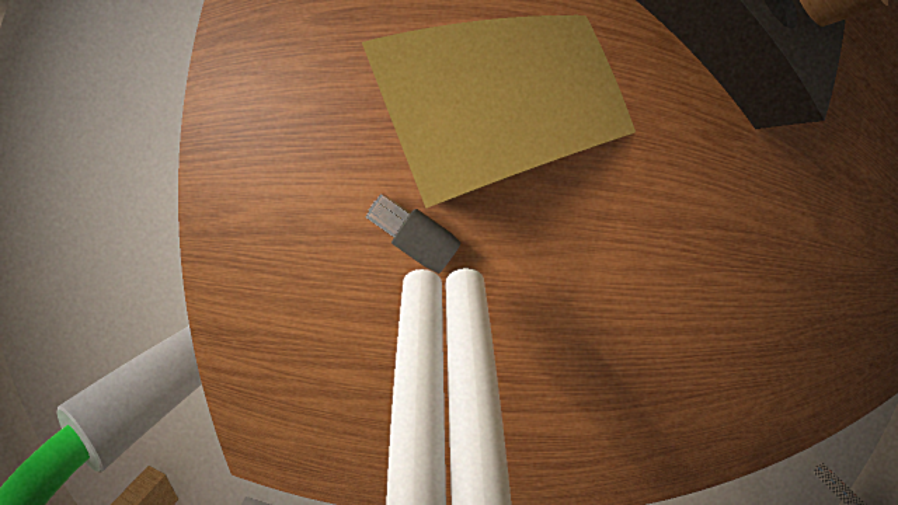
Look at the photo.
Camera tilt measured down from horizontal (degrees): 79 deg
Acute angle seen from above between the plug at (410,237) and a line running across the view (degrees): 35 deg
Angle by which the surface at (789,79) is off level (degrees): 89 deg
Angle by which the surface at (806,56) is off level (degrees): 0 deg
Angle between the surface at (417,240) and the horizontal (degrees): 0 deg
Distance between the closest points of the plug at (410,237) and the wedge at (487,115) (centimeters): 0.6 centimeters
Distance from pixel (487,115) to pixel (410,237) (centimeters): 5.6 centimeters
